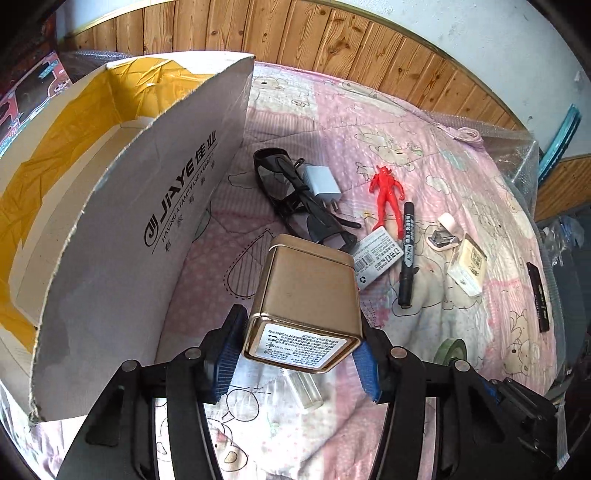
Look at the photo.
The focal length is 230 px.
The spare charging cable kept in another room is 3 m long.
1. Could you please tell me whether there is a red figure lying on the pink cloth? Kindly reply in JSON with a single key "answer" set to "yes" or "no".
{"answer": "yes"}
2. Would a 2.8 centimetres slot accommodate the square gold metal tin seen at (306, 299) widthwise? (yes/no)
No.
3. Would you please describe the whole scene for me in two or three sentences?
A black gripper with blue pads is holding a gold metal tin with a white label above a pink patterned cloth. On the cloth are several small items, including black-framed glasses, a red figure and a black marker. An open cardboard box with yellow tape stands on the left, and wooden panelling runs along the back.
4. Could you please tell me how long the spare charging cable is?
The spare charging cable is 3 m long.
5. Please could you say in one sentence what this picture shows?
The picture shows a black two-fingered gripper holding a gold tin over a pink cloth scattered with small objects, next to an open cardboard box.
